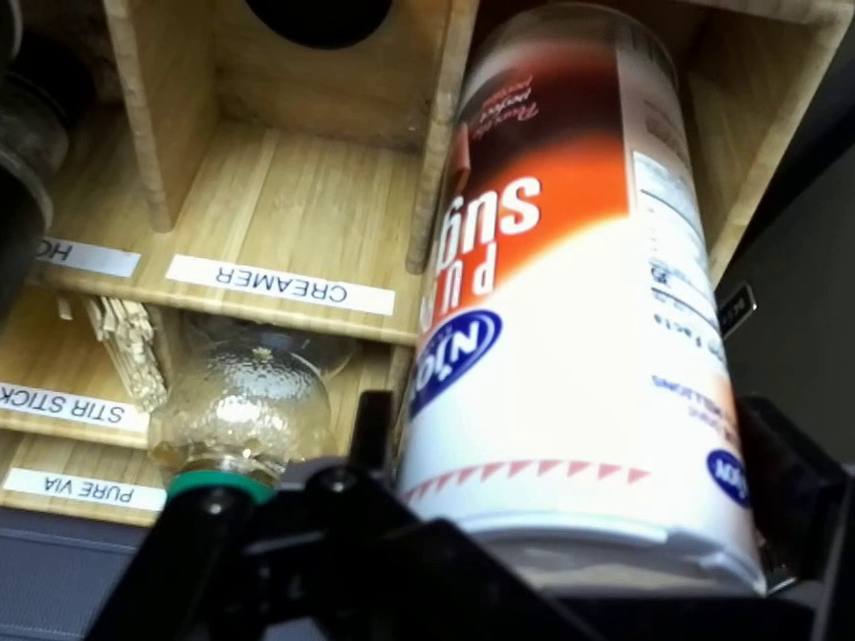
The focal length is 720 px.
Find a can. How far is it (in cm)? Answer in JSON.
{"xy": [573, 456], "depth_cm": 12.8}
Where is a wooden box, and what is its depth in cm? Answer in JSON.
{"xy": [245, 185], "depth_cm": 29.7}
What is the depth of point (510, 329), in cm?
15.2
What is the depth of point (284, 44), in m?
0.289
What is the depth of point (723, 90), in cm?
24.3
